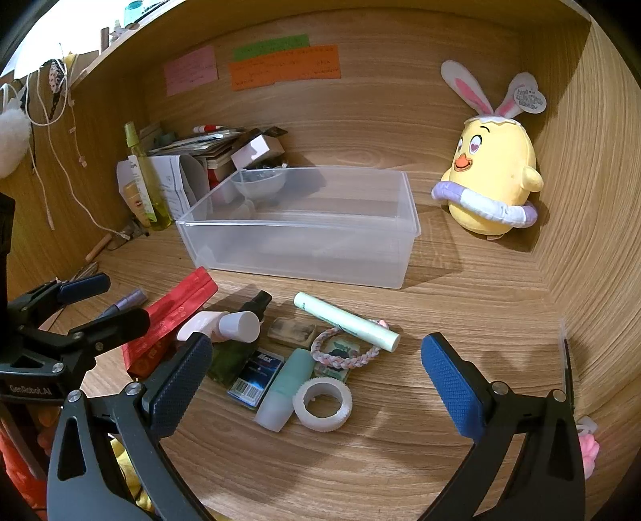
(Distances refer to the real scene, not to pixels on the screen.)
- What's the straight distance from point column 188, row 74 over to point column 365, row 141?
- 40.8 cm.
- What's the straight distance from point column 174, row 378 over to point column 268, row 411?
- 10.2 cm.
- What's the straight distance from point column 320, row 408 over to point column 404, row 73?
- 45.9 cm.
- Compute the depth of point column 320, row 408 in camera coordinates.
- 16.5 cm.
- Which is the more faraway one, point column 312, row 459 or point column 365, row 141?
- Point column 365, row 141.
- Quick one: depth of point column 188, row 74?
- 35.4 cm.
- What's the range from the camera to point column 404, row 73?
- 29.2 cm.
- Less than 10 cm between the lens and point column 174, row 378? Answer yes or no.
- Yes.
